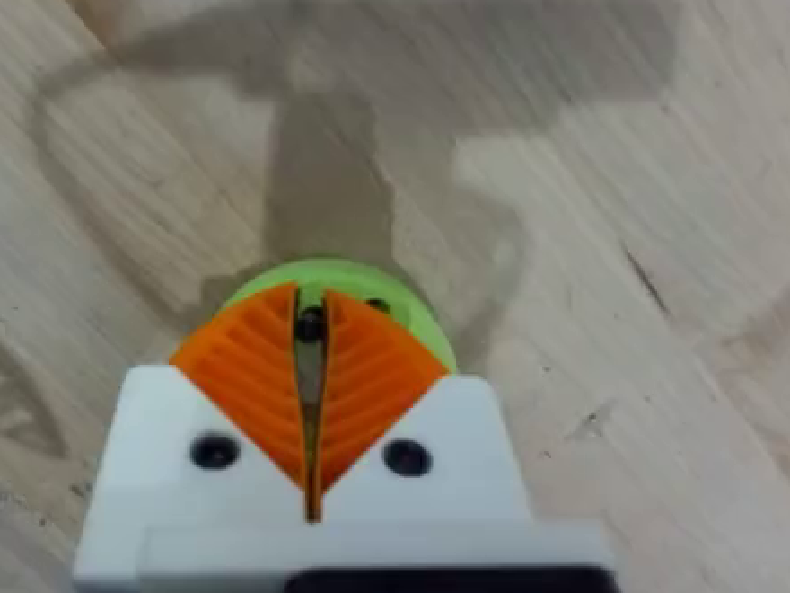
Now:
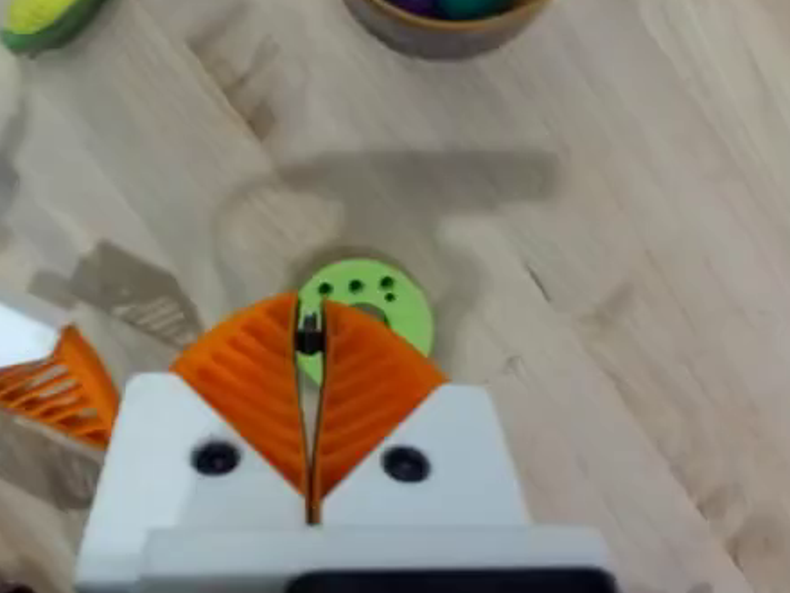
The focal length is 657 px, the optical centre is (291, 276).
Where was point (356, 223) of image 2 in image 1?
[299, 192]
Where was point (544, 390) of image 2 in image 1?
[649, 462]
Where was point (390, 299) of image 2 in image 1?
hidden
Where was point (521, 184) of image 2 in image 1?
[622, 99]
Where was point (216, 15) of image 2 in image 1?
out of view
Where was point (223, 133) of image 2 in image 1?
[24, 29]
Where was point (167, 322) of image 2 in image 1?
out of view
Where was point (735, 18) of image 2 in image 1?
out of view
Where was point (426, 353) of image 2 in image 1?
hidden
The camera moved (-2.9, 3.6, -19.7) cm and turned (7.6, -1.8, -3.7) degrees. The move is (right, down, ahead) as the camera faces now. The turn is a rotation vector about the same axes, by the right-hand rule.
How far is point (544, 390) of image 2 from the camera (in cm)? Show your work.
Same point in image 1: (649, 462)
Lens distortion: small
Corrected for the turn = (649, 462) rotated by (-7.6, 1.8, 3.7) degrees = (679, 590)
Shift in y = 590 − 390 = 200 px
Pixels from centre = 590 − 276 = 314 px
Depth = (focal length × move down − pixels from centre × move ahead) / shift = (657 × 3.6 − 314 × (-19.7)) / 200 = (2365.2 − (-6185.8)) / 200 = 8551 / 200 = 42.8 cm
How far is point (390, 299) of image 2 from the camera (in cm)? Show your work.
Same point in image 1: hidden, so can't triangulate
Estimated depth ≈ 40.6 cm
